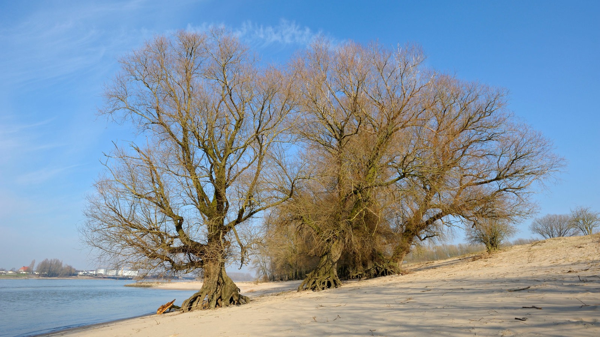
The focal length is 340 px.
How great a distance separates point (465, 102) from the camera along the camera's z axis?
17.4 metres

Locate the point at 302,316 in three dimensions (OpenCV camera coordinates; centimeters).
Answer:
(4, 293, 674)

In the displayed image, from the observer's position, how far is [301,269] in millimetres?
35875

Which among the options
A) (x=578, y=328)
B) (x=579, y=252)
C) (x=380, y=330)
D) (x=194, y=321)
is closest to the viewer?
(x=578, y=328)

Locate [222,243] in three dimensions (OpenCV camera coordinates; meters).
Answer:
(-2.66, 2.58, 11.70)

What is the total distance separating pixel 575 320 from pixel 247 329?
483 cm

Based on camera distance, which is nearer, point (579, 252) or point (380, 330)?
point (380, 330)

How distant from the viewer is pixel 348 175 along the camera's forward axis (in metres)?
12.8

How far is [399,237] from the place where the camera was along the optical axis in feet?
58.1

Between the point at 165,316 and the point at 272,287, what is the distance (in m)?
18.1

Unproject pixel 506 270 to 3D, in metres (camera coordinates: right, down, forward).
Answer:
(5.95, 2.96, 9.82)

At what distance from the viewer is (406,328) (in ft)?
15.1

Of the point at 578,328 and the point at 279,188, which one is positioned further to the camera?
the point at 279,188

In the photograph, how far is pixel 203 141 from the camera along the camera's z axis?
12242mm

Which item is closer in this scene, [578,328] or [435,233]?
[578,328]

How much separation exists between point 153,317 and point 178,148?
5744 mm

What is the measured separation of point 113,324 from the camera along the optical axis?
40.4ft

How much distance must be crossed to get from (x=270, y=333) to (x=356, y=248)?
10.4 metres

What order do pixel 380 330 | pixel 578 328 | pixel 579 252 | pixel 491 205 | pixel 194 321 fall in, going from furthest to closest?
pixel 491 205 → pixel 579 252 → pixel 194 321 → pixel 380 330 → pixel 578 328

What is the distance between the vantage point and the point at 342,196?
44.9 ft

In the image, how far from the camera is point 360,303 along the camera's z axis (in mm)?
7480

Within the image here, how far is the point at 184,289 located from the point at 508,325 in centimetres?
5193

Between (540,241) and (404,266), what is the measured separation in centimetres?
927
